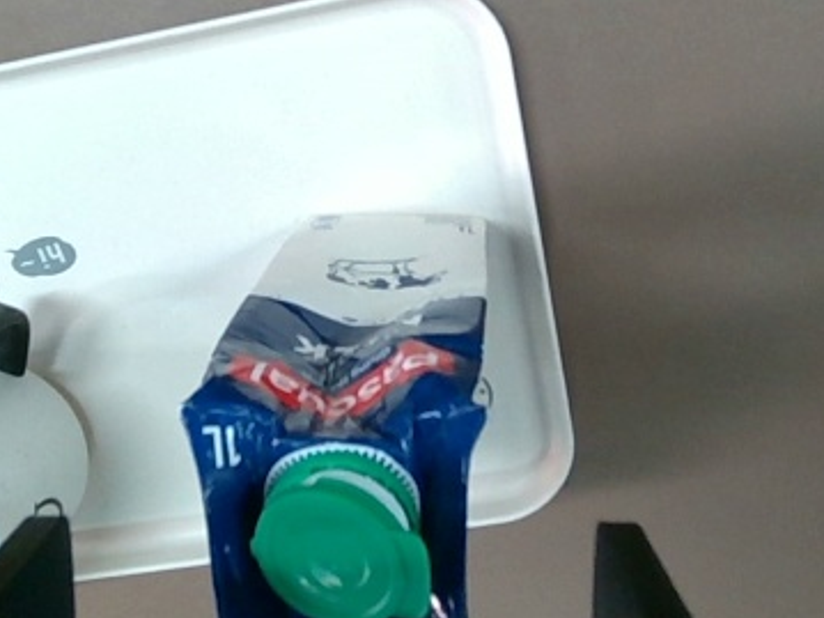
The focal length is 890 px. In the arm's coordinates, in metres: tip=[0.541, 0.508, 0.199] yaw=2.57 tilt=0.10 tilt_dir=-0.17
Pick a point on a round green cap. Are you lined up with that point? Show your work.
Round green cap: at (333, 564)
Where the gripper would land: (346, 532)
Error right in the image ≈ -0.002 m
Error up in the image ≈ -0.007 m
Image right, in the arm's axes = (cos(yaw), sin(yaw)) = (cos(2.57), sin(2.57)) = (-0.841, 0.541)
Image up, in the arm's axes = (-sin(yaw), cos(yaw)) = (-0.541, -0.841)
Move = error right · image right + error up · image up = -0.002 · (-0.841, 0.541) + (-0.007) · (-0.541, -0.841) = (0.005, 0.005) m
New position = tip + move = (0.541, 0.508) + (0.005, 0.005) = (0.546, 0.513) m
Length of the move = √(0.005² + 0.005²) = 0.007 m
Lined up (within 0.02 m)? 0.007 < 0.02, so yes
